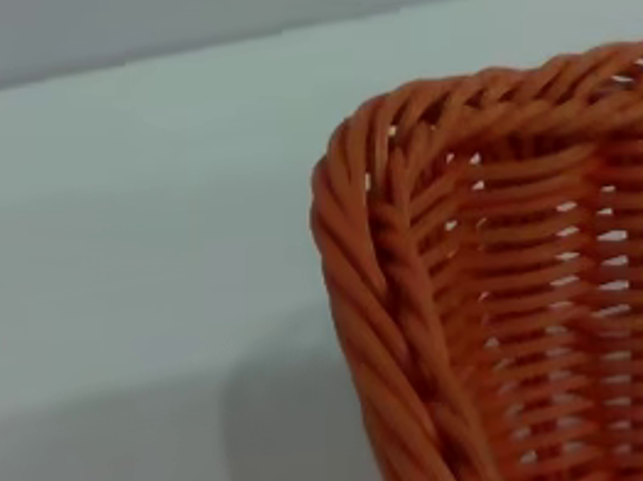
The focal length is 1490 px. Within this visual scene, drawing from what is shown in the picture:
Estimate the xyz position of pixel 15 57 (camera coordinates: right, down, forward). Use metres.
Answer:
(-0.096, -0.057, 0.462)

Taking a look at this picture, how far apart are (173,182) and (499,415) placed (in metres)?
0.125

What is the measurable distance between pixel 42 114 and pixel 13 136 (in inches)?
0.53

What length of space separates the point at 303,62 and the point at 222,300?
0.109 m

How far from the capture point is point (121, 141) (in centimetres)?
44.4

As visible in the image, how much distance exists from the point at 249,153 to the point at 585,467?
0.448ft

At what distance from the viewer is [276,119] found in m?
0.454

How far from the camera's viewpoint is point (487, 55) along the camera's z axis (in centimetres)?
48.3

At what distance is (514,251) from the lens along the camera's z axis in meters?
0.342

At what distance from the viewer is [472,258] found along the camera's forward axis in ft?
1.109

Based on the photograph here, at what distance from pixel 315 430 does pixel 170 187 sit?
9.7cm

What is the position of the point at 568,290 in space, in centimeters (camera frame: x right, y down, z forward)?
(5.6, 1.1, 35.0)

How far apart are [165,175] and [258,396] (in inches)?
3.45

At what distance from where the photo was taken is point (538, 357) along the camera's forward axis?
0.358 m

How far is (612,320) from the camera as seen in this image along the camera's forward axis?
0.356m

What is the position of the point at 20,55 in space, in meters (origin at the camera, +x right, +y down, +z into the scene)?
(-0.094, -0.058, 0.462)

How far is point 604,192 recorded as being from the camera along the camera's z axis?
1.113 ft

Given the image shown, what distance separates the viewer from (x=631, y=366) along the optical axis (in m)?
0.361
